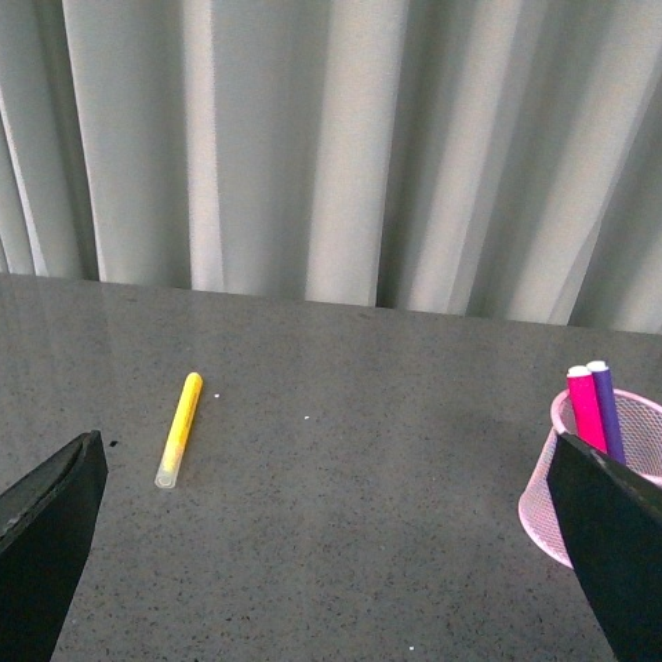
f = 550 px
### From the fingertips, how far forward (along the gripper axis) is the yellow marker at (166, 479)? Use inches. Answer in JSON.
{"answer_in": 9.2}

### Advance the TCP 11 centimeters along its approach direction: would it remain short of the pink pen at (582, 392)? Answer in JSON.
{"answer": true}

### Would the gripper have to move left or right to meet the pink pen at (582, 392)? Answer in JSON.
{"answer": "right"}

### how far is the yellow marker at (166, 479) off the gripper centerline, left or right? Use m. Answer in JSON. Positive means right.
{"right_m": -0.089}

